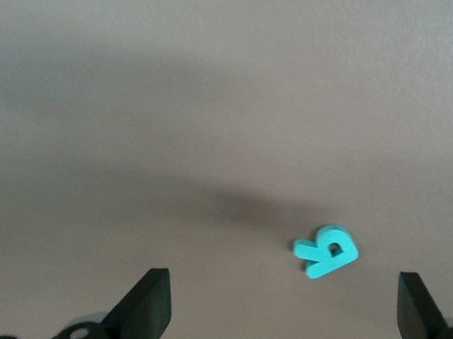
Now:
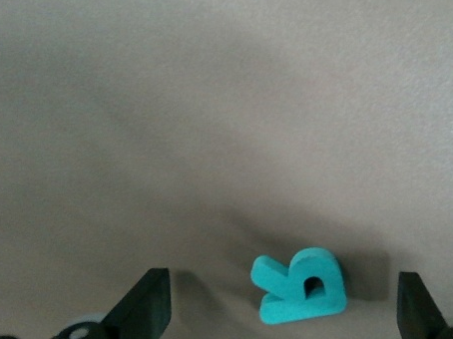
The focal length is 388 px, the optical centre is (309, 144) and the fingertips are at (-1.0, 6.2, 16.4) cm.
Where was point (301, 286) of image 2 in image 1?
[327, 251]
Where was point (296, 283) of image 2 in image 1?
[324, 250]
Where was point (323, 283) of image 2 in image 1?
[340, 245]
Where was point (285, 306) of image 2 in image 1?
[321, 265]
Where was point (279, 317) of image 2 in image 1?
[319, 272]
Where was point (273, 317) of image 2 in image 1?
[315, 273]
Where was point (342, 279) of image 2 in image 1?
[353, 240]
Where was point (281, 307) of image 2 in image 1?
[319, 266]
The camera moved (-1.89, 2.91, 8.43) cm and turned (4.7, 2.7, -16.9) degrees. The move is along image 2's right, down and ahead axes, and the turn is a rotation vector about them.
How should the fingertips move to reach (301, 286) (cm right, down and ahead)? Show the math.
Match in image 1: (327, 251)
Lens distortion: small
Corrected for the turn = (327, 251) rotated by (-4.7, -2.7, 16.9) degrees = (272, 284)
Shift in x = 272 - 301 = -29 px
Pixels from centre = 272 - 309 = -37 px
Depth = (focal length * move right - pixels from centre * move ahead) / shift = (388 * (-1.89) - (-37) * 8.43) / (-29) = (-733.32 - (-311.91)) / (-29) = -421.41 / (-29) = 14.5 cm
Right of the camera = (x - centre x) * depth / focal length = (301 - 309) * 14.5 / 388 = -0.3 cm
Down from the camera = (y - centre y) * depth / focal length = (286 - 144) * 14.5 / 388 = 5.3 cm
Offset = (right, down, depth) - fingertips = (-0.3, 5.3, 14.5) - (-1.0, 6.2, 16.4) = (0.7, -0.9, -1.9) cm
Between the fingers? maybe
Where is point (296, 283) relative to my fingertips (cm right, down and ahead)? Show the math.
Match in image 1: (324, 250)
Lens distortion: small
Corrected for the turn = (324, 250) rotated by (-4.7, -2.7, 16.9) degrees = (269, 282)
Shift in x = 269 - 296 = -27 px
Pixels from centre = 269 - 309 = -40 px
Depth = (focal length * move right - pixels from centre * move ahead) / shift = (388 * (-1.89) - (-40) * 8.43) / (-27) = (-733.32 - (-337.2)) / (-27) = -396.12 / (-27) = 14.7 cm
Right of the camera = (x - centre x) * depth / focal length = (296 - 309) * 14.7 / 388 = -0.5 cm
Down from the camera = (y - centre y) * depth / focal length = (283 - 144) * 14.7 / 388 = 5.3 cm
Offset = (right, down, depth) - fingertips = (-0.5, 5.3, 14.7) - (-1.0, 6.2, 16.4) = (0.5, -0.9, -1.7) cm
Between the fingers? maybe
